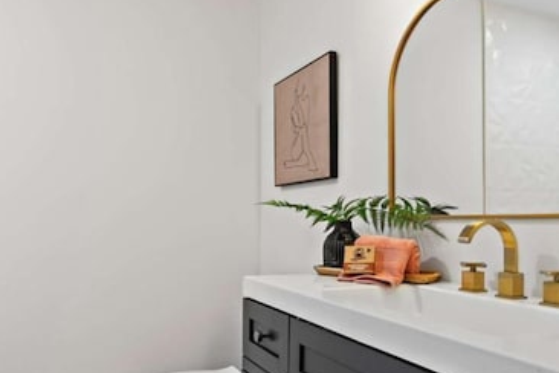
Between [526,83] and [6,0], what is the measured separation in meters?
1.99

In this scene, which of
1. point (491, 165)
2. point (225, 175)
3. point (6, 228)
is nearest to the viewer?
point (491, 165)

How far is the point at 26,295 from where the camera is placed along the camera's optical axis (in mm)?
1942

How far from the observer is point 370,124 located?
67.6 inches

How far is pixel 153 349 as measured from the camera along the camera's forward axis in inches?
84.6

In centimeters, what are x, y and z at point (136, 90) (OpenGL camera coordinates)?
(-67, 44, -222)

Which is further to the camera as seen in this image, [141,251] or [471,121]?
[141,251]

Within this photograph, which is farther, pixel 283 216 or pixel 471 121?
pixel 283 216

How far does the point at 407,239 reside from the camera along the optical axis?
149 cm

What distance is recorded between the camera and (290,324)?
115 centimetres

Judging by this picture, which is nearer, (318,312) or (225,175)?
(318,312)

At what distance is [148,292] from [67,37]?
121 centimetres

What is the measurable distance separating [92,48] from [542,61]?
178 centimetres

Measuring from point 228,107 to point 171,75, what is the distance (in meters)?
0.32

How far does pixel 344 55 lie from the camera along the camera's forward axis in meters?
1.86

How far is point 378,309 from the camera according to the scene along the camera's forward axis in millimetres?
895

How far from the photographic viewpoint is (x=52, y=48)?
6.79 feet

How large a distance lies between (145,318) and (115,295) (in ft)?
0.59

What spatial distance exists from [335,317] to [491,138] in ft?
2.15

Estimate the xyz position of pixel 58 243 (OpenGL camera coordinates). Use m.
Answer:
(-0.98, -0.26, -2.02)

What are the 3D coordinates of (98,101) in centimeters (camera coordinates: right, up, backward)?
(-83, 38, -214)

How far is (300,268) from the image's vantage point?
6.78 feet

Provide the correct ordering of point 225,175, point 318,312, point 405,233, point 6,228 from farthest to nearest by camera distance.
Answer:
1. point 225,175
2. point 6,228
3. point 405,233
4. point 318,312
